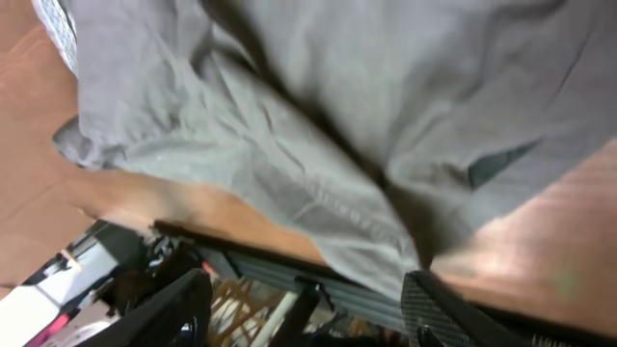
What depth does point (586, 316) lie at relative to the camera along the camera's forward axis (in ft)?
0.75

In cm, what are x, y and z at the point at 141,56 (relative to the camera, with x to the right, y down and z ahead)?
(-12.1, -8.5, 22.9)

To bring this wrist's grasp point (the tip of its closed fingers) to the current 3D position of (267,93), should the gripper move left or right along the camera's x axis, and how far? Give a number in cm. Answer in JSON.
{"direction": "left", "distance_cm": 2.3}

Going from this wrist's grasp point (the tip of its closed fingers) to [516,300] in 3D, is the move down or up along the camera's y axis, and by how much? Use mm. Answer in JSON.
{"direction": "down", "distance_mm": 70}

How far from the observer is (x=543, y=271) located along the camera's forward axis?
0.741 ft

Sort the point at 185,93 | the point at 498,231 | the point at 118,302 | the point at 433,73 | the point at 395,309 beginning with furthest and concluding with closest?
the point at 118,302 → the point at 395,309 → the point at 185,93 → the point at 498,231 → the point at 433,73

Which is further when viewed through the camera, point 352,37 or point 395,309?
point 395,309

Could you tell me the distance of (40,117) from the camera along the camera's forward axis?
63.3 cm

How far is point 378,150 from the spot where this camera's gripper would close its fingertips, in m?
0.12

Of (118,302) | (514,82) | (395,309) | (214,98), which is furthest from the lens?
(118,302)

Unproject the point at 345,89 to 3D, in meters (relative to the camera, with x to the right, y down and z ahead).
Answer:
(0.025, -0.052, 0.195)

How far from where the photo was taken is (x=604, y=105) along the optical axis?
135 millimetres

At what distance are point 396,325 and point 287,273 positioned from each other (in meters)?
0.15

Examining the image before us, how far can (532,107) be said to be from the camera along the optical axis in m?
0.15

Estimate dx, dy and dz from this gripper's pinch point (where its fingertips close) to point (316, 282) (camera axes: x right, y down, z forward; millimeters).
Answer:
(14, 104, 296)

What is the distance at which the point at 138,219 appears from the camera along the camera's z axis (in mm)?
680

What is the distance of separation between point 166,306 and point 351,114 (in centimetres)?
16.0

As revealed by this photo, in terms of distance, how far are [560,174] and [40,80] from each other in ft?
2.29

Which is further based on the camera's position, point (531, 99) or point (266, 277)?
point (266, 277)

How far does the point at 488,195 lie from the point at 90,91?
317 mm

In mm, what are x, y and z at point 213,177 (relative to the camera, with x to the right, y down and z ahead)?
(-108, 7, 366)

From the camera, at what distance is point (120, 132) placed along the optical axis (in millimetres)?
280

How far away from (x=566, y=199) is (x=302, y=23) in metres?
0.19

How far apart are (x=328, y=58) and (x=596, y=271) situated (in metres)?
0.23

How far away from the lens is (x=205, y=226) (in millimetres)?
508

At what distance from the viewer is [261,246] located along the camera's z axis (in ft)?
1.45
